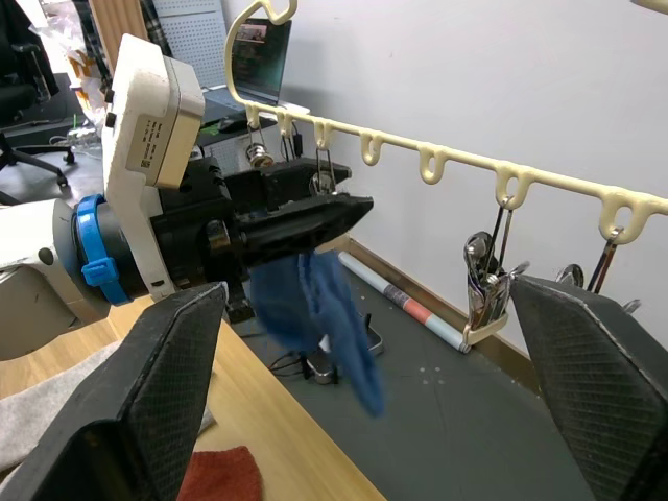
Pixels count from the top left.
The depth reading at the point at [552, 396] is 8.6 cm.
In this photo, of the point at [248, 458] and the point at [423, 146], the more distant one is the point at [248, 458].
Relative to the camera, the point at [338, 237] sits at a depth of 21.7 cm.
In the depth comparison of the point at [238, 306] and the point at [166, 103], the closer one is the point at [166, 103].
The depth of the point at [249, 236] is 19.6 cm.
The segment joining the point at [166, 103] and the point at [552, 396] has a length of 14.1 cm.
